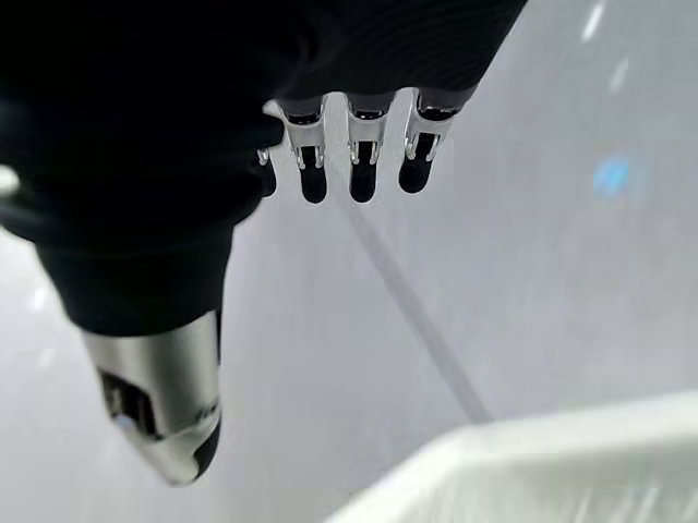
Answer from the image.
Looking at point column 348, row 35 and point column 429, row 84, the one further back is point column 429, row 84.
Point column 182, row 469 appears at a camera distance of 95 mm.
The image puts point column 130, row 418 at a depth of 77 mm.
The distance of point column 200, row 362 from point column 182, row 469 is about 40 mm.
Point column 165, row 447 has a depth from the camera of 86 mm.
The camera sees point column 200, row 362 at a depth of 77 mm.
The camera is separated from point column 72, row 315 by 60 mm.
